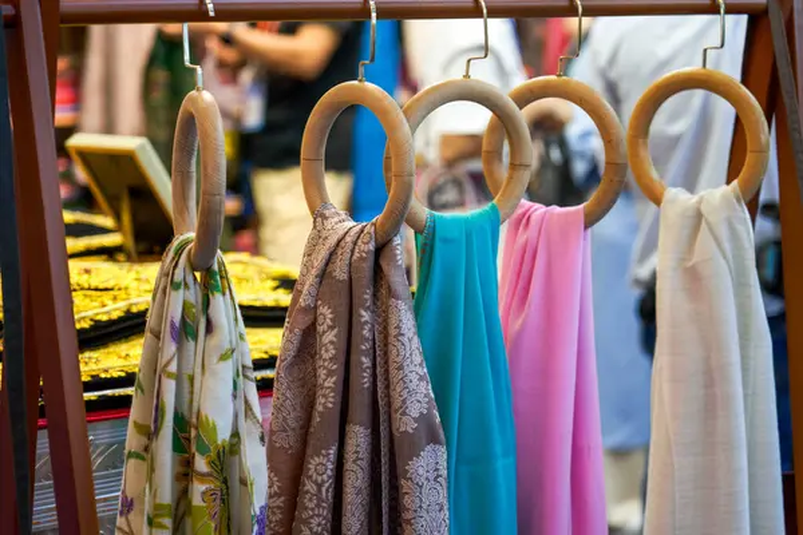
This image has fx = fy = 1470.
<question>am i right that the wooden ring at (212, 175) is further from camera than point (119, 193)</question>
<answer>nope</answer>
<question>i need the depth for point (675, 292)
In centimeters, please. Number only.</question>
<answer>115.7</answer>
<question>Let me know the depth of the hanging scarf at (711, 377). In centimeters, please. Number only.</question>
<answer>115.7</answer>
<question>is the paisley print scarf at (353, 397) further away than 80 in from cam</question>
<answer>nope</answer>
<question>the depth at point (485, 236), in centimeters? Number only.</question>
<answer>109.1</answer>
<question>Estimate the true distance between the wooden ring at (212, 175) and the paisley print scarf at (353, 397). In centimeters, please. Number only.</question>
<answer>18.7</answer>
